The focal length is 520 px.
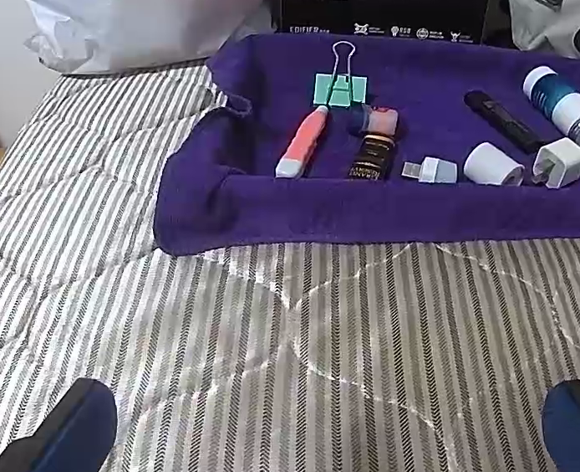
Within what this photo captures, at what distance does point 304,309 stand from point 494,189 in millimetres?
130

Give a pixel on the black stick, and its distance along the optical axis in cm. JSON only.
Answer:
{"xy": [506, 119], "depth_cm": 37.4}

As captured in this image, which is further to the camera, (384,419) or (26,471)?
(384,419)

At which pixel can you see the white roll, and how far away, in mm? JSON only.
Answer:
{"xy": [493, 162], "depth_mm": 312}

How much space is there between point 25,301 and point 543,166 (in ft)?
1.146

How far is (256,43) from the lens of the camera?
42.8cm

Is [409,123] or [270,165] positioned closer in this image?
[270,165]

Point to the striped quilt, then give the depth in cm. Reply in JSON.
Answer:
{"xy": [338, 367], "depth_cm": 24.7}

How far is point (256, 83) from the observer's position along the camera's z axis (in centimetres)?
40.2

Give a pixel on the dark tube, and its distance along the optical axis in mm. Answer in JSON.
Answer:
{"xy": [369, 156], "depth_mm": 340}

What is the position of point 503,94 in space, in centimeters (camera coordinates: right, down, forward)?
(19.1, -12.9, 42.2)

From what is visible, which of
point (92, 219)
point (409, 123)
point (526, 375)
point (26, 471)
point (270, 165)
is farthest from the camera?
point (409, 123)

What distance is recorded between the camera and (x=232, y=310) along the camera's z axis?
27.4 centimetres

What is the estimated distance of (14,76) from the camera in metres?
0.634

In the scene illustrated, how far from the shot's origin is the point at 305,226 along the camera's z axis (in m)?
0.300

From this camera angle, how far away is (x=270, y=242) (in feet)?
1.006

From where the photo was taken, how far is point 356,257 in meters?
0.298

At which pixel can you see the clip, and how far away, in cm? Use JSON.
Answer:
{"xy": [340, 85], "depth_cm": 39.7}

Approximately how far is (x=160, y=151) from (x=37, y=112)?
0.515 feet

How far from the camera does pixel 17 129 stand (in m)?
0.693

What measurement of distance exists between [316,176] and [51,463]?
0.282 metres

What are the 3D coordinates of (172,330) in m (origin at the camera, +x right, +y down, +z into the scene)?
(-0.063, 0.050, 0.264)

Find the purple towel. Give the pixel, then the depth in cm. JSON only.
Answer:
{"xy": [422, 215], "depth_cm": 29.0}
